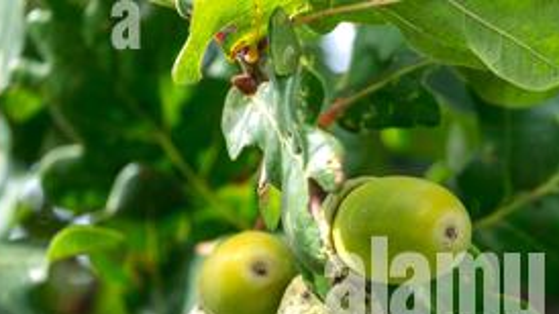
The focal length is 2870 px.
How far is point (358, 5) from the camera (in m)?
0.417
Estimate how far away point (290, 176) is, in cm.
40.4
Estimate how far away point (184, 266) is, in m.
0.531
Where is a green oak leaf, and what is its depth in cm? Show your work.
Location: (286, 155)
Opposite edges: (262, 84), (323, 272)
Apparent size = sqrt((323 - 262)^2 + (272 - 84)^2) = 198 px
True size ≈ 2.8 cm
Depth = focal length * true size / apparent size = 2870 * 2.8 / 198 = 40.6 cm
